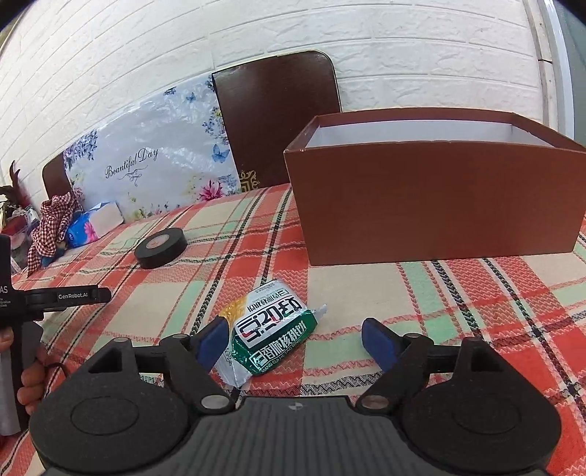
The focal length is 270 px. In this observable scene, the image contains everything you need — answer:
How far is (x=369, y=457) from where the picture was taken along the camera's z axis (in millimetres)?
39

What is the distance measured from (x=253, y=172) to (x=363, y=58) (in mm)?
298

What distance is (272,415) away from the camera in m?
0.052

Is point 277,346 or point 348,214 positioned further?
point 348,214

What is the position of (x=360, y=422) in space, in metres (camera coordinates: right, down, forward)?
(0.014, 0.036, 0.049)

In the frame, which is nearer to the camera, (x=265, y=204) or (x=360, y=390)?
(x=360, y=390)

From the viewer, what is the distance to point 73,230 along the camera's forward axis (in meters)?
0.476

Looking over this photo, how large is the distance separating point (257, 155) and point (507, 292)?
44.2 centimetres

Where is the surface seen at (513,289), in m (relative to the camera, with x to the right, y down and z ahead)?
(0.166, 0.025, 0.159)

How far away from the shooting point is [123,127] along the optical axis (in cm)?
44.5

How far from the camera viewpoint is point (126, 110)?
435mm

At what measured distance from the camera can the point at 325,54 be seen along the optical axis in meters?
0.380

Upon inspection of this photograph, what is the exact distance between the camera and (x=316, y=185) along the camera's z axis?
19.1 cm

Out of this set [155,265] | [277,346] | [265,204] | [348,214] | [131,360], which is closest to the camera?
[131,360]

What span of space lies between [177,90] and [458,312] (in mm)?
552

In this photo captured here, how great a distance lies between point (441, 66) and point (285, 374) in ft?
1.802

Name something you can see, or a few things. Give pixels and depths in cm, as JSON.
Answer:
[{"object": "brown box", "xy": [435, 204], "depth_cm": 17.9}, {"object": "snack packet", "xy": [273, 331], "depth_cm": 14.9}, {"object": "worktop", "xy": [457, 293], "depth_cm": 17.4}]

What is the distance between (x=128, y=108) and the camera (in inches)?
17.06
